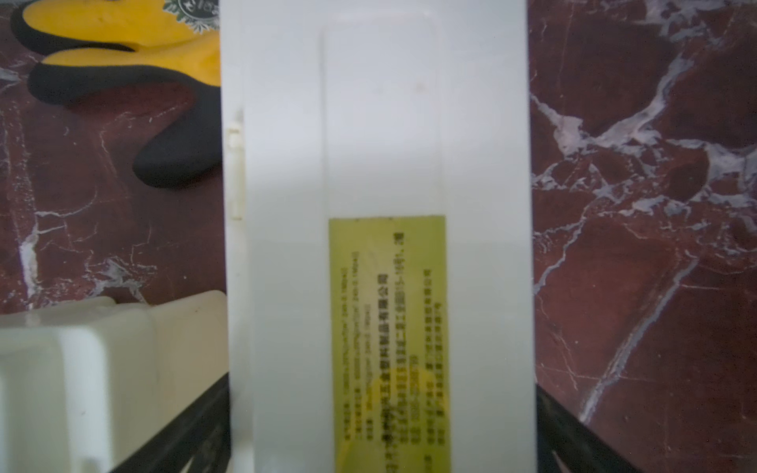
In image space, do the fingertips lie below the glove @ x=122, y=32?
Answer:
yes
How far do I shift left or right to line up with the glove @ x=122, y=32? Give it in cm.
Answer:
left: 14
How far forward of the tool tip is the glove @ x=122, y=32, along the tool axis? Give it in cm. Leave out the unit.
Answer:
11
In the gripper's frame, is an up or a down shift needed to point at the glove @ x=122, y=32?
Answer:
up
